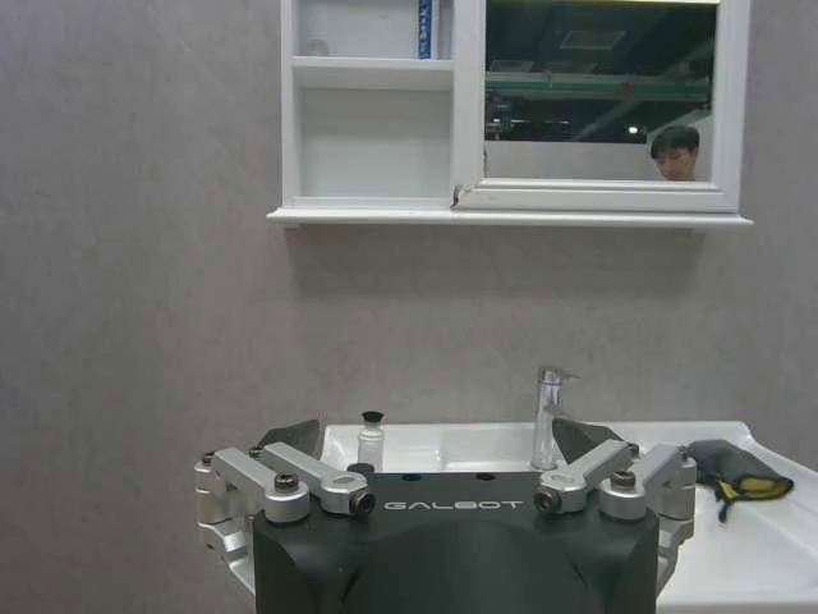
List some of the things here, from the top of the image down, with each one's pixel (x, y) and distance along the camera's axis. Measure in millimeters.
silver faucet: [551, 380], 863 mm
clear bottle: [371, 436], 725 mm
black yellow glove: [734, 473], 808 mm
white sink: [764, 559], 684 mm

